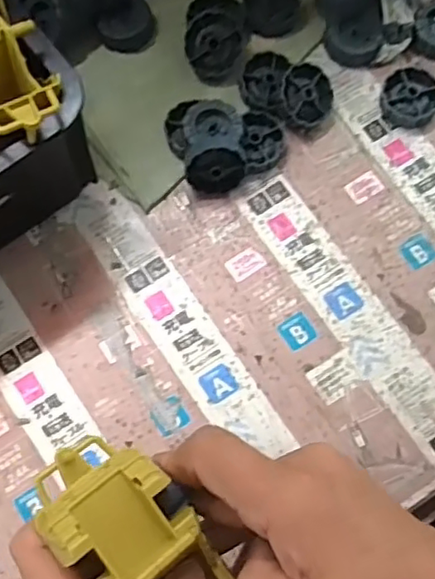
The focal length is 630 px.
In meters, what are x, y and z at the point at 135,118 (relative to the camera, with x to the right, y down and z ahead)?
(-0.055, -0.113, 0.436)

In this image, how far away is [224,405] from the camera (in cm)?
37.7

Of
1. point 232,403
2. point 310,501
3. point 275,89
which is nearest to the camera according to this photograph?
point 310,501

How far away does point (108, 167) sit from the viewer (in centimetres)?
42.6

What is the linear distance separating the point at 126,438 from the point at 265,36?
295mm

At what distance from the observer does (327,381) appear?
1.260 ft

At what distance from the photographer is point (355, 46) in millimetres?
449

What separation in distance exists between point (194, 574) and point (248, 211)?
24.1 cm

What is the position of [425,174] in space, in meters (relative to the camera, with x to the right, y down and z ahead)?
(0.138, -0.075, 0.432)

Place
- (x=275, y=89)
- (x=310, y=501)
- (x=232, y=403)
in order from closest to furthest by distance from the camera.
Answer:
(x=310, y=501), (x=232, y=403), (x=275, y=89)

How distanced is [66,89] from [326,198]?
0.601ft

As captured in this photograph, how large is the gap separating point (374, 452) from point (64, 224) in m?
0.244

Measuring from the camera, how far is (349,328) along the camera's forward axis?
1.299ft

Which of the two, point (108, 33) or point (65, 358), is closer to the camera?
point (65, 358)

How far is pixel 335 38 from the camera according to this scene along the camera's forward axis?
0.452 metres

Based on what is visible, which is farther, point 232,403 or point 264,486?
point 232,403

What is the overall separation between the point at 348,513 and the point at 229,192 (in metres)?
0.250

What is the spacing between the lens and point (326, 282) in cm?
40.5

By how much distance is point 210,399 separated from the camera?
0.378 metres

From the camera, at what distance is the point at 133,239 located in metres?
0.413

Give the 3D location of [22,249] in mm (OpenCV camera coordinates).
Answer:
(-127, -25, 408)

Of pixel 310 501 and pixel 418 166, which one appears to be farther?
pixel 418 166

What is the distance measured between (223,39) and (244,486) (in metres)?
0.315
